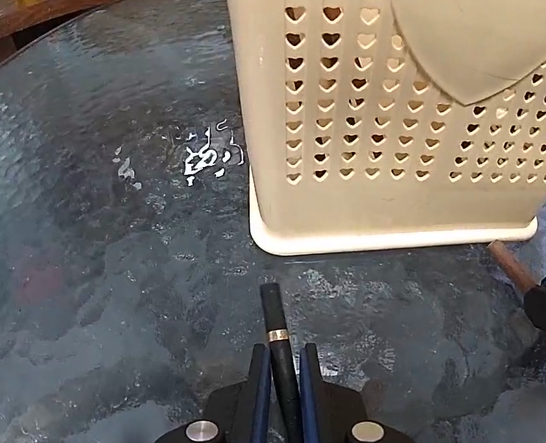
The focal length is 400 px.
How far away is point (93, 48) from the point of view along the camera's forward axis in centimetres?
33.1

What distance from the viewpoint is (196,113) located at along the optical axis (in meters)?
0.236

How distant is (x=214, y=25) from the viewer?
341 mm

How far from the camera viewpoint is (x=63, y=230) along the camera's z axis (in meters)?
0.177

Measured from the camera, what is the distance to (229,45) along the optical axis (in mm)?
304

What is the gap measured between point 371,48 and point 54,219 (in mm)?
169

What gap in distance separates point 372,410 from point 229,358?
2.09 inches

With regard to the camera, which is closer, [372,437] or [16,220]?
[372,437]

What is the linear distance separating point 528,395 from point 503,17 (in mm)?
129

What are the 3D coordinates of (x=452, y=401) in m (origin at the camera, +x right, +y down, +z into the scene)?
(0.063, 0.062, 0.118)

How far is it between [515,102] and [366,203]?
65mm

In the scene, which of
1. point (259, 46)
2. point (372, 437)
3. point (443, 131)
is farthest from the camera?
point (443, 131)

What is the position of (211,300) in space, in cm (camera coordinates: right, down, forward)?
(-2.4, 3.0, 14.9)

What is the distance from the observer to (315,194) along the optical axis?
13.9 cm

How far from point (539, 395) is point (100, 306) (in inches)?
6.97

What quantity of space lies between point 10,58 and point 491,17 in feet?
1.537

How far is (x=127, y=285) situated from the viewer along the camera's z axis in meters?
0.155

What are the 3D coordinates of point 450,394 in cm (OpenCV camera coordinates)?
(6.2, 6.0, 12.0)

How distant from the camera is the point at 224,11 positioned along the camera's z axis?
1.216ft

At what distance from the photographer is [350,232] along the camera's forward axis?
15.6 cm

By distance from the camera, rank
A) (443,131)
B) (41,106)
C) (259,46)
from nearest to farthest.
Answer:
(259,46) < (443,131) < (41,106)

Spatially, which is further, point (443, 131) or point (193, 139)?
point (193, 139)

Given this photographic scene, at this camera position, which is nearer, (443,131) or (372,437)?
(372,437)
